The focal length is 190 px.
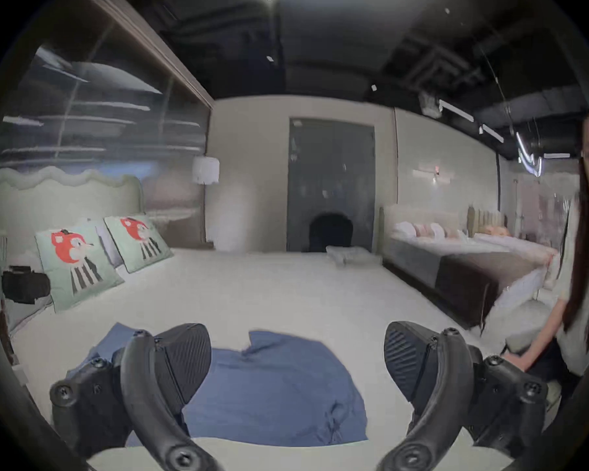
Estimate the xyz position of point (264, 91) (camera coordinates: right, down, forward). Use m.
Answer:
(-0.531, -2.469, 2.557)

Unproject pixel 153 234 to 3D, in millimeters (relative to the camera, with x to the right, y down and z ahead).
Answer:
(-970, -10, 1049)

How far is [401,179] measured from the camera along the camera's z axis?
110.45 inches

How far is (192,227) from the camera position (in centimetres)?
247.9

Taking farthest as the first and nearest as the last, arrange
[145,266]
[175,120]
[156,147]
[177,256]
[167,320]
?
[175,120], [156,147], [177,256], [145,266], [167,320]

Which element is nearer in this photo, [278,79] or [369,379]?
[369,379]

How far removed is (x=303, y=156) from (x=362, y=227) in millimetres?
1508

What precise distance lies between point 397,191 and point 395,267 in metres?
1.331

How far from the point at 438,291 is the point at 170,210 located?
3091 mm

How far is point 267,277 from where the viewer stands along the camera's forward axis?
887 millimetres

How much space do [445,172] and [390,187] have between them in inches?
56.09

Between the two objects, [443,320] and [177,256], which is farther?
[177,256]

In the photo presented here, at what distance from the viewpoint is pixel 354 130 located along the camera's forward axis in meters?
2.687

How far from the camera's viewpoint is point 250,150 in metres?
2.729

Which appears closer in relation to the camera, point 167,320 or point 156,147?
point 167,320

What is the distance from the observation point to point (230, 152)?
2726mm

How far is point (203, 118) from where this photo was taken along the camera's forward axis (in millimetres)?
2446

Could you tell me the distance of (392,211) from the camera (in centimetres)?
270.1

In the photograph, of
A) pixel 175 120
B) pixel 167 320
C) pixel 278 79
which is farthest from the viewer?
pixel 278 79

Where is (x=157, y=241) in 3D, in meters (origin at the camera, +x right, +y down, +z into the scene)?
(-0.930, 0.039, 1.049)

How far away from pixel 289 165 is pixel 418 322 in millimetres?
2730

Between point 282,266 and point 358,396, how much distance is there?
32.97 inches

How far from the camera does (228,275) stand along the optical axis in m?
0.888
